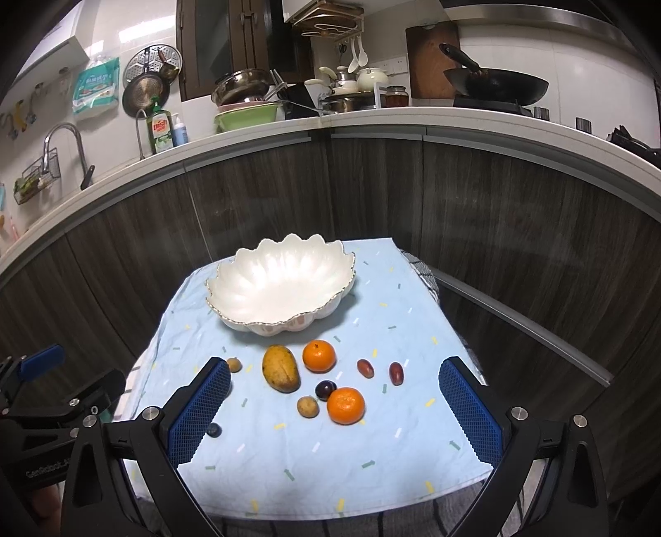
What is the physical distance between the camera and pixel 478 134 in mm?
356

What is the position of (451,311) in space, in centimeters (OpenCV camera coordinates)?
(30.5, 7.4, 60.4)

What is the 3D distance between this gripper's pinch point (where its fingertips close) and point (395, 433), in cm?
19.6

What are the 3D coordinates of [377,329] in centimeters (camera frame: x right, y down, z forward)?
(7.1, 7.4, 39.9)

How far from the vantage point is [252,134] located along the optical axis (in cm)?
58.2

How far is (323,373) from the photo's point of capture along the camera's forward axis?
34.2 centimetres

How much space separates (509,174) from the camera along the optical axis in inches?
13.47

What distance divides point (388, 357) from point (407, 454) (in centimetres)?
14.9

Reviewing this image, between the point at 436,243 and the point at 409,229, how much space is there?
8.7 cm

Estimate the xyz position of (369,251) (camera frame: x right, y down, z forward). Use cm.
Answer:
(8.7, -7.6, 60.3)

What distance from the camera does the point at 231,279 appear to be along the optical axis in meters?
0.502

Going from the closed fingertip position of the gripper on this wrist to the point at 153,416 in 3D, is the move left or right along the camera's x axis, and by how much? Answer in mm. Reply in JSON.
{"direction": "left", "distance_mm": 61}

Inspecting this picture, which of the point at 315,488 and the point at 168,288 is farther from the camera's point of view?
the point at 168,288

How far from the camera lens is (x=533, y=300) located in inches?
15.49

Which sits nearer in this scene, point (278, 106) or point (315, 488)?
point (315, 488)

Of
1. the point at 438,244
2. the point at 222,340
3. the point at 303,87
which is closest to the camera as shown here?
the point at 222,340

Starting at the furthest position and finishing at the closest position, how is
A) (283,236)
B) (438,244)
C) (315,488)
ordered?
(283,236), (438,244), (315,488)

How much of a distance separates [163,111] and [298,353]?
1.085 meters

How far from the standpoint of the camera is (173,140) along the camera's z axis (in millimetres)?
790

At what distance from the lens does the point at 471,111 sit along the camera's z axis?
1.053ft

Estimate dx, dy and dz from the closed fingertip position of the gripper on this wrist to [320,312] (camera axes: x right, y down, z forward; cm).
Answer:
(-2.0, 0.6, 24.6)

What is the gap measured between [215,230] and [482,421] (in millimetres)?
738

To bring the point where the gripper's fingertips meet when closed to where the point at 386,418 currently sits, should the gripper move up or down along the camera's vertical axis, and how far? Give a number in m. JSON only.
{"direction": "down", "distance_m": 0.126}

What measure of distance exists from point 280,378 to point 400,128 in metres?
0.560

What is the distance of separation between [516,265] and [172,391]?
0.652 metres

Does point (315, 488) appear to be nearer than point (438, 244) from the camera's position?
Yes

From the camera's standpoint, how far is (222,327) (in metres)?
0.435
